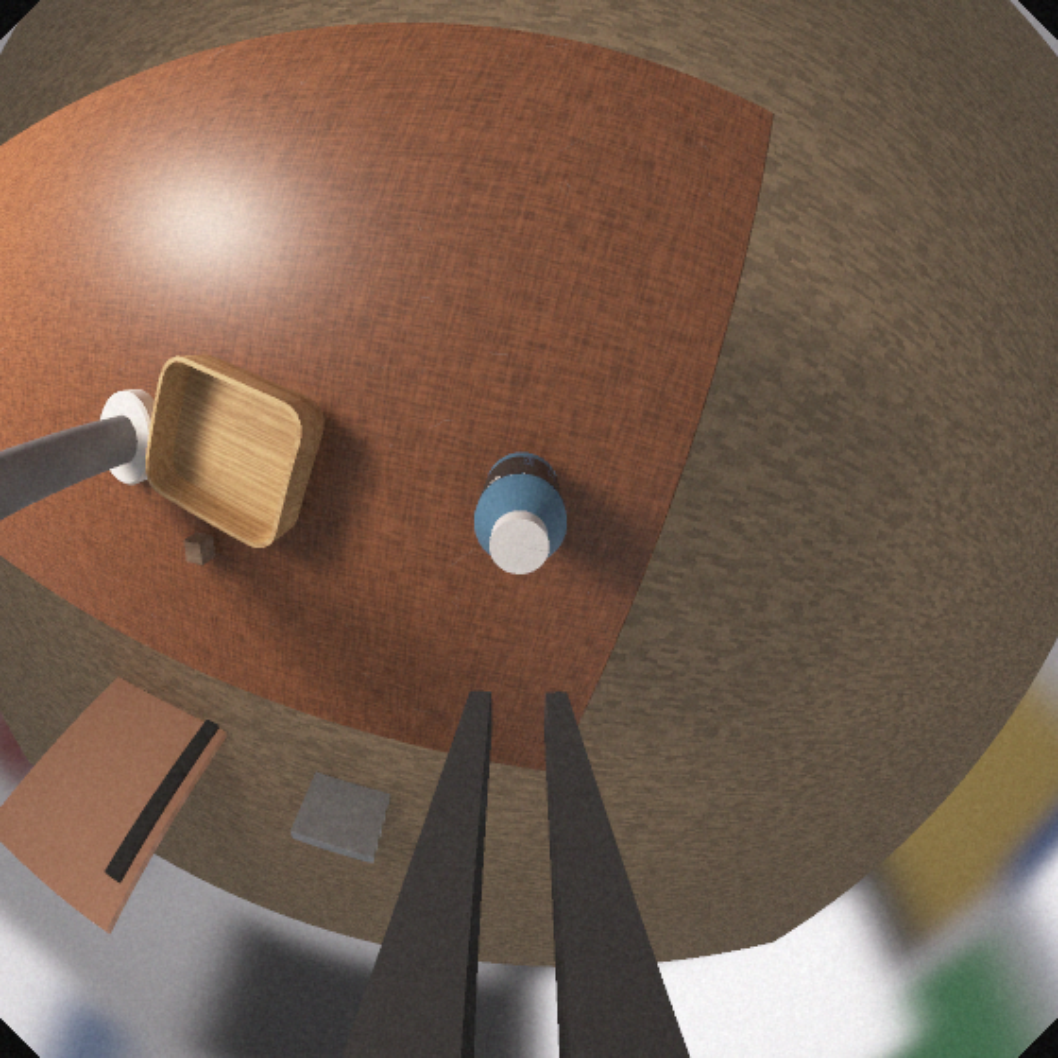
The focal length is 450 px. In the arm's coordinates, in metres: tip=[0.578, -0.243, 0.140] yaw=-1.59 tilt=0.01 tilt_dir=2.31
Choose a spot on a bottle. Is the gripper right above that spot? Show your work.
Bottle: pixel (520, 512)
Spot straight below the gripper: (523, 536)
Gap right in the picture ≈ -0.002 m
Gap up in the picture ≈ 0.010 m
Picture right, in the arm's axes = (cos(yaw), sin(yaw)) = (cos(-1.59), sin(-1.59)) = (-0.019, -1.000)
Picture up, in the arm's axes = (-sin(yaw), cos(yaw)) = (1.000, -0.019)
Move = gap right × picture right + gap up × picture up = -0.002 × (-0.019, -1.000) + 0.010 × (1.000, -0.019) = (0.010, 0.002) m
New position = tip + move = (0.578, -0.243) + (0.010, 0.002) = (0.588, -0.241) m
Length of the move = √(0.010² + 0.002²) = 0.010 m
Lined up (within 0.02 m)? 0.010 < 0.02, so yes
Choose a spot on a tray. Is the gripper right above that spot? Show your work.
Tray: pixel (231, 446)
Spot straight below the gripper: (523, 536)
Gap right in the picture ≈ -0.246 m
Gap up in the picture ≈ 0.031 m
Picture right, in the arm's axes = (cos(yaw), sin(yaw)) = (cos(-1.59), sin(-1.59)) = (-0.019, -1.000)
Picture up, in the arm's axes = (-sin(yaw), cos(yaw)) = (1.000, -0.019)
Move = gap right × picture right + gap up × picture up = -0.246 × (-0.019, -1.000) + 0.031 × (1.000, -0.019) = (0.036, 0.245) m
New position = tip + move = (0.578, -0.243) + (0.036, 0.245) = (0.614, 0.002) m
Length of the move = √(0.036² + 0.245²) = 0.248 m
Lined up (within 0.02 m)? 0.248 ≥ 0.02, so no
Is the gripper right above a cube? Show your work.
Cube: pixel (199, 548)
Spot straight below the gripper: (523, 536)
Gap right in the picture ≈ -0.290 m
Gap up in the picture ≈ -0.055 m
Picture right, in the arm's axes = (cos(yaw), sin(yaw)) = (cos(-1.59), sin(-1.59)) = (-0.019, -1.000)
Picture up, in the arm's axes = (-sin(yaw), cos(yaw)) = (1.000, -0.019)
Move = gap right × picture right + gap up × picture up = -0.290 × (-0.019, -1.000) + (-0.055) × (1.000, -0.019) = (-0.049, 0.291) m
New position = tip + move = (0.578, -0.243) + (-0.049, 0.291) = (0.529, 0.048) m
Length of the move = √((-0.049)² + 0.291²) = 0.295 m
Lined up (within 0.02 m)? 0.295 ≥ 0.02, so no
